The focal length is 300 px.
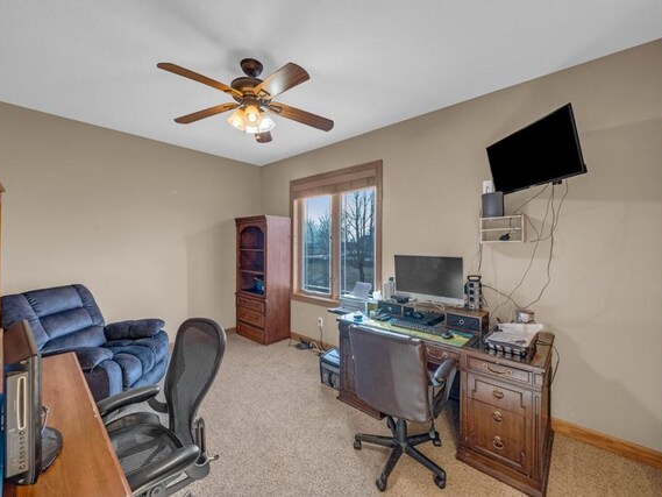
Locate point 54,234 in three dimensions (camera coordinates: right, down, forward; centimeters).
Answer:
(-282, -14, 305)

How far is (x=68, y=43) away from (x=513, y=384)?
3499 millimetres

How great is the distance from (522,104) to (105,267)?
4392mm

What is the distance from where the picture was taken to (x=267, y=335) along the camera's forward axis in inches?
161

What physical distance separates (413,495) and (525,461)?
0.69 metres

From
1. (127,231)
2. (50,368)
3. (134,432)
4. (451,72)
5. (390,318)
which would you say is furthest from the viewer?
(127,231)

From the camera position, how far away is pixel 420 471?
1.93m

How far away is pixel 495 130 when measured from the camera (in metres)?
2.58

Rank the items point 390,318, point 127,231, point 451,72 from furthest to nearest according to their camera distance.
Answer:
point 127,231
point 390,318
point 451,72

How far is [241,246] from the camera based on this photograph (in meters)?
4.60

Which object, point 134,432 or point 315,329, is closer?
point 134,432

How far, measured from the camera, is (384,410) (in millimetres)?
1877

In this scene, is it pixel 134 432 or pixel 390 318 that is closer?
pixel 134 432

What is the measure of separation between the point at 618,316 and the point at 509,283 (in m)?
0.67

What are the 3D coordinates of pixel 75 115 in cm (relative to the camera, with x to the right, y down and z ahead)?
(-258, -133, 302)

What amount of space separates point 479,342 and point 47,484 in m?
2.30

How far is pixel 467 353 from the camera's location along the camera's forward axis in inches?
79.8

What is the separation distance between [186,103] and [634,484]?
4.23 metres

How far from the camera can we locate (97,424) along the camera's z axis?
1.27 metres

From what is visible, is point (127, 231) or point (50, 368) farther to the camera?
point (127, 231)

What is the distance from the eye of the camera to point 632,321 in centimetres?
205

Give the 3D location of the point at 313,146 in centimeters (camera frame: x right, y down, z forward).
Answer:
(-23, -134, 398)

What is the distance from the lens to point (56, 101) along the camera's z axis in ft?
8.89
